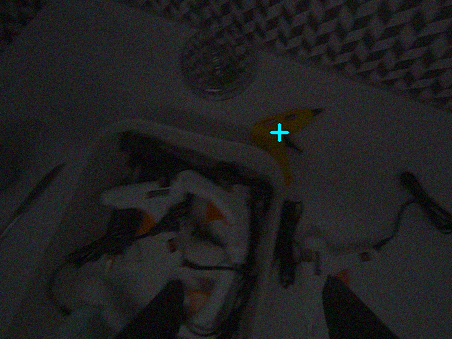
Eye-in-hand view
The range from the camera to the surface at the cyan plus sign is 321 mm.
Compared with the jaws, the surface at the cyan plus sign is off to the right.
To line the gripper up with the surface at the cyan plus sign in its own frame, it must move 4 mm up.
